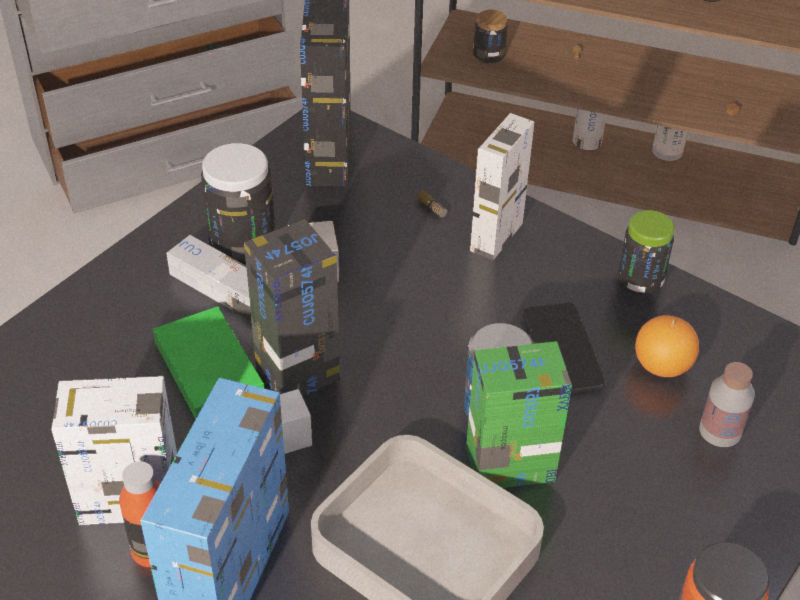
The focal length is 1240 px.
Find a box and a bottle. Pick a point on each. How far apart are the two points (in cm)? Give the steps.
Box: at (518, 413), depth ≈ 128.1 cm
Bottle: at (728, 406), depth ≈ 136.9 cm
Gap in the image plane ≈ 24.1 cm
Depth gap = 136.9 - 128.1 = 8.8 cm
Distance = √(gap in the image plane² + depth gap²) = √(24.1² + 8.8²) = 25.7 cm
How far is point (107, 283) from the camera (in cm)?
158.8
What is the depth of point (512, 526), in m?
1.332
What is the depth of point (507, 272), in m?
1.616
